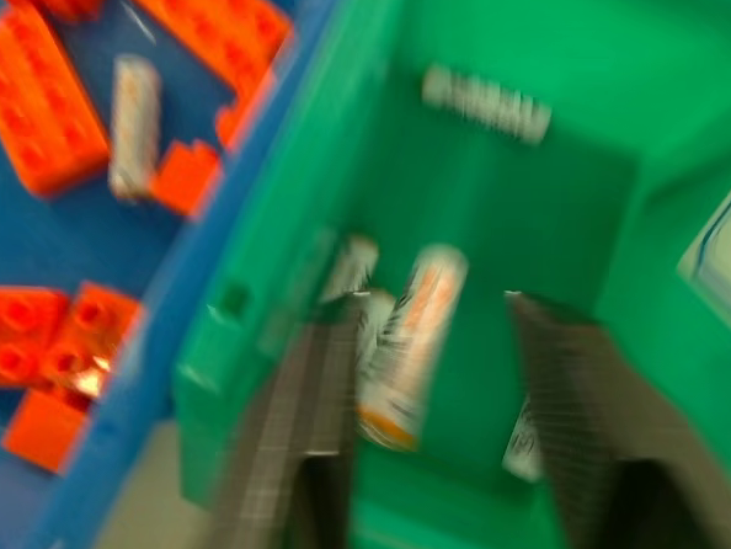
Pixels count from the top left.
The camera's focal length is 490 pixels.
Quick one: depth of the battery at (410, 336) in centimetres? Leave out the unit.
18.5
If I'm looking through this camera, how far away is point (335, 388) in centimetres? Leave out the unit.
6.5
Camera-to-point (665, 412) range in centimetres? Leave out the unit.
6.1
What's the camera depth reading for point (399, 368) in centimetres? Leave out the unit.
18.1
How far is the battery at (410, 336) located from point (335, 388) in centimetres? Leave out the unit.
12.2
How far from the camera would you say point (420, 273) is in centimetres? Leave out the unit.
19.4
